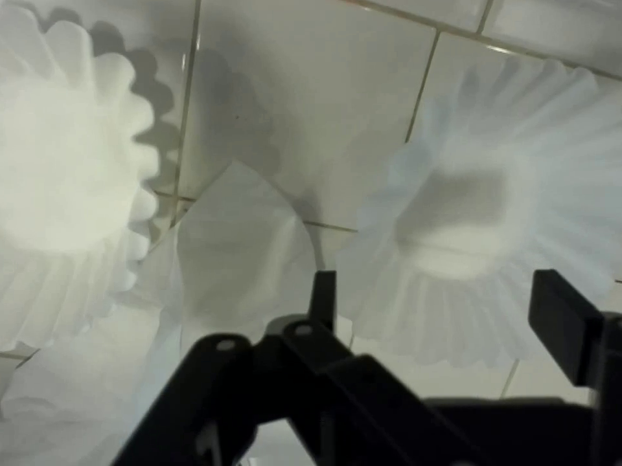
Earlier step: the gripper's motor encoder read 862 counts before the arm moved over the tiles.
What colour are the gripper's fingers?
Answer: The gripper's fingers are black.
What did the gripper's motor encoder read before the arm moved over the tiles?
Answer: 862 counts
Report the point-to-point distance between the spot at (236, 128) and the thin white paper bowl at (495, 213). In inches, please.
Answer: 6.1 in.
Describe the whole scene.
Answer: Two pale, round items with fluted edges, resembling coffee filters, lie on a tiled surface, one at the left and one at the right. Thin, creased white sheets lie between them and toward the lower left. Parts of a dark gripper reach in from the bottom and right of the view.
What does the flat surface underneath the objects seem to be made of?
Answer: Glossy tiles
